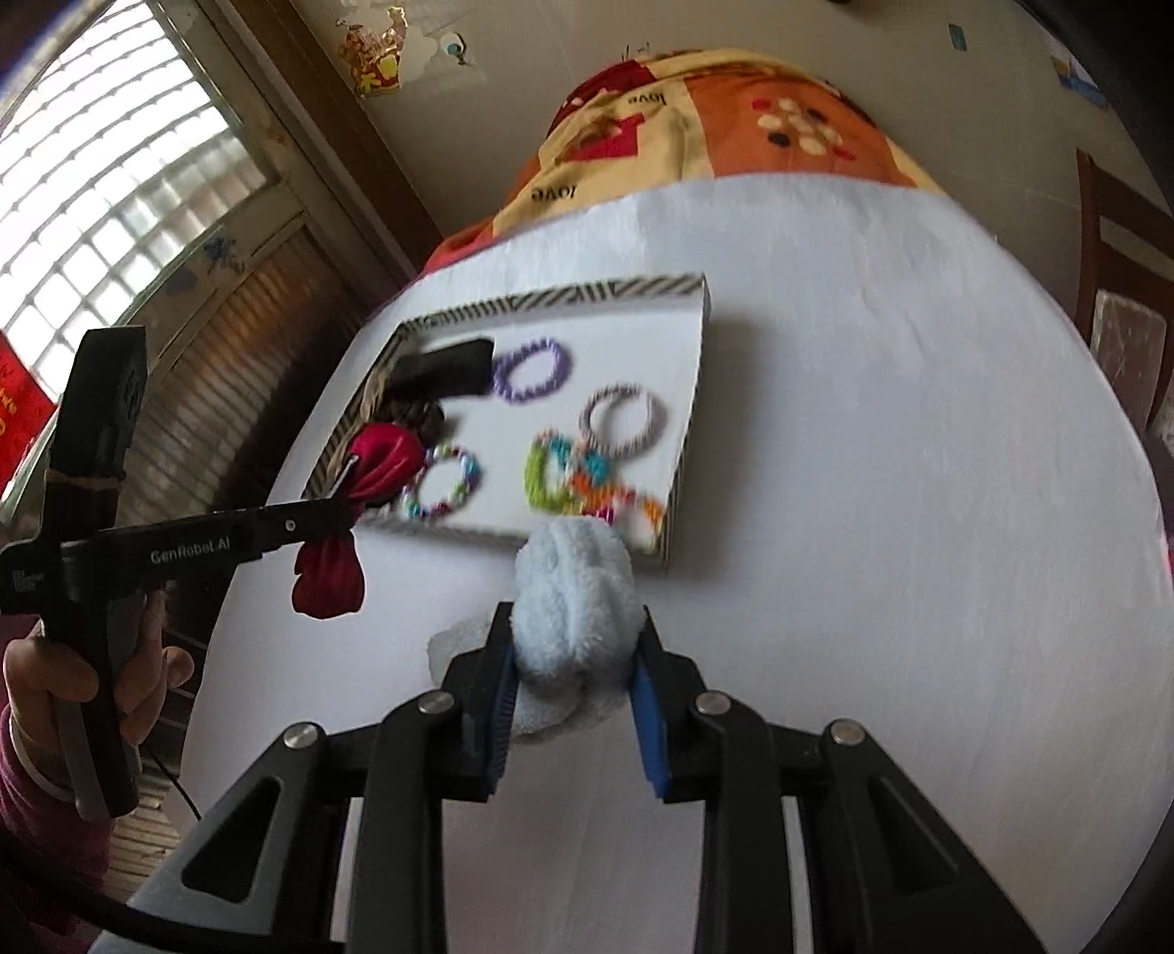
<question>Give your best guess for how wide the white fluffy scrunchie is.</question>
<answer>3.1 cm</answer>
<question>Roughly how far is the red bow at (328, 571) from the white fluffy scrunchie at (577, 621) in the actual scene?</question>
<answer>16.2 cm</answer>
